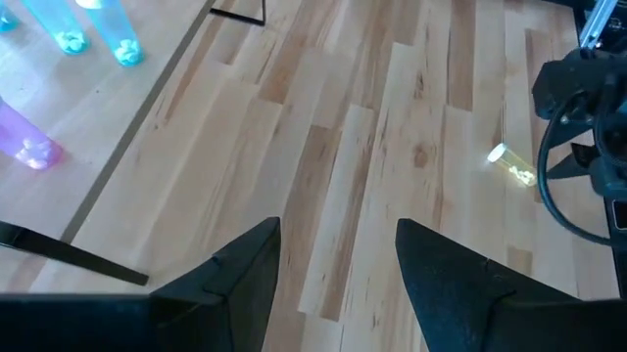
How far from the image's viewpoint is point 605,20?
0.509 meters

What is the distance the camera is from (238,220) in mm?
362

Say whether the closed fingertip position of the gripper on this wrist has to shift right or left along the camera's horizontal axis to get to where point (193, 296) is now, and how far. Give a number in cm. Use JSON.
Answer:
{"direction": "left", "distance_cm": 3.2}

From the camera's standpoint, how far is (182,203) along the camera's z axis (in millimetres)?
363

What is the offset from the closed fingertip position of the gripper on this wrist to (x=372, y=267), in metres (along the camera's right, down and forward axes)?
(0.054, 0.080, 0.244)

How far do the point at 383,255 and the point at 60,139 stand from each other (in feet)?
1.034

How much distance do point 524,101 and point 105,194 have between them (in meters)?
0.583

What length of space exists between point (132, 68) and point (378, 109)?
0.303m

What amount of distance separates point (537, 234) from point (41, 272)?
55.7 cm

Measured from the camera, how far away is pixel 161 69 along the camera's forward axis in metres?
0.258

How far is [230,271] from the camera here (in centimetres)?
6.7

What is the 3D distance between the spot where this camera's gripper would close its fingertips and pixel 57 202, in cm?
20.4

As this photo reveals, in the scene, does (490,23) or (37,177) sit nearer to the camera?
(37,177)

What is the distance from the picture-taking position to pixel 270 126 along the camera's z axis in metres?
0.416

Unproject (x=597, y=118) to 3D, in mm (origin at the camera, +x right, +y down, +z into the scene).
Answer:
(243, -52, 270)

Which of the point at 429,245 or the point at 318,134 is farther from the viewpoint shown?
the point at 318,134

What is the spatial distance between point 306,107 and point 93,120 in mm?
258

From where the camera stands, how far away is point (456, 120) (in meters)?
0.447

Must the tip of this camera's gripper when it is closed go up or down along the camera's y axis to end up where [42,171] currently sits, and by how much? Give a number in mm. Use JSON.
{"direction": "up", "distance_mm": 24}

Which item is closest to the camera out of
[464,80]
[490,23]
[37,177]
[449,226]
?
[37,177]

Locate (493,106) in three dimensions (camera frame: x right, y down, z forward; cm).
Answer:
(26.2, -10.7, 46.5)

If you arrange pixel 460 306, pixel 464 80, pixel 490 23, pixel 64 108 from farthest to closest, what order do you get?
pixel 490 23
pixel 464 80
pixel 64 108
pixel 460 306

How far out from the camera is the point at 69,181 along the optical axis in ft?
0.698

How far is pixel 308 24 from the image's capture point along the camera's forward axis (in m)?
0.500

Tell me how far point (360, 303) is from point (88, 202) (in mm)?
263

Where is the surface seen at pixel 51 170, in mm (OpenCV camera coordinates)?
(-181, -6, 215)

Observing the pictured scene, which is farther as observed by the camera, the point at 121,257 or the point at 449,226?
the point at 449,226
